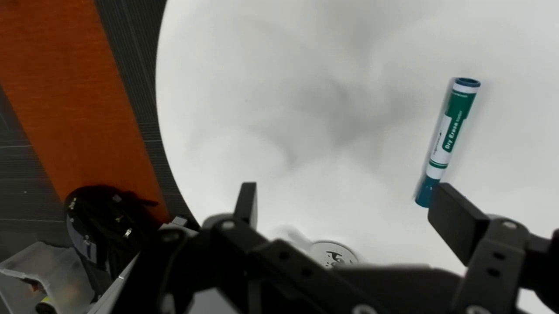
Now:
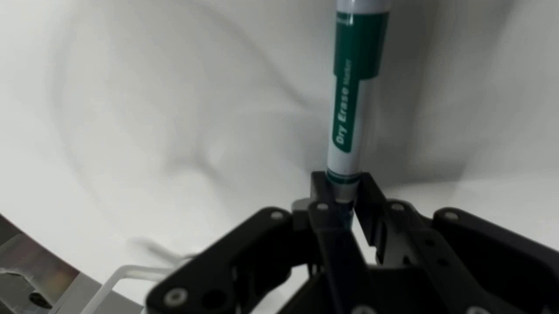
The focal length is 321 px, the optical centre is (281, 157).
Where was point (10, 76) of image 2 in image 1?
[260, 117]
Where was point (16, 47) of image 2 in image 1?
[275, 104]
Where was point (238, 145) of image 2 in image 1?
[384, 169]
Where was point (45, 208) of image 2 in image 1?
[227, 199]
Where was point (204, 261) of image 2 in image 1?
on the gripper
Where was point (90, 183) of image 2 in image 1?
[273, 184]
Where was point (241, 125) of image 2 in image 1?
[391, 158]
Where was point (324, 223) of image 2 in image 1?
on the gripper
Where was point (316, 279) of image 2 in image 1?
on the gripper
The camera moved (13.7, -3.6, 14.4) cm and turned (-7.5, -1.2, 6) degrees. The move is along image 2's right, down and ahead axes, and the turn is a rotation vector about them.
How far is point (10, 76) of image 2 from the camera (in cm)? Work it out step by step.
In image 1: (260, 117)
Lens distortion: small
With the camera's turn undone = (260, 117) rotated by (7.5, 1.2, -6) degrees = (260, 76)
Shift in x = 260 - 10 = 250 px
Pixels from centre = 260 - 281 = -21 px
Depth = (focal length * move right - pixels from centre * move ahead) / shift = (321 * 13.7 - (-21) * 14.4) / 250 = (4397.7 - (-302.4)) / 250 = 4700.1 / 250 = 18.8 cm
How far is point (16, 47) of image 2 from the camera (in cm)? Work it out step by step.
In image 1: (275, 104)
Lens distortion: small
With the camera's turn undone = (275, 104) rotated by (7.5, 1.2, -6) degrees = (274, 60)
Shift in x = 274 - 16 = 258 px
Pixels from centre = 274 - 281 = -7 px
Depth = (focal length * move right - pixels from centre * move ahead) / shift = (321 * 13.7 - (-7) * 14.4) / 258 = (4397.7 - (-100.8)) / 258 = 4498.5 / 258 = 17.4 cm
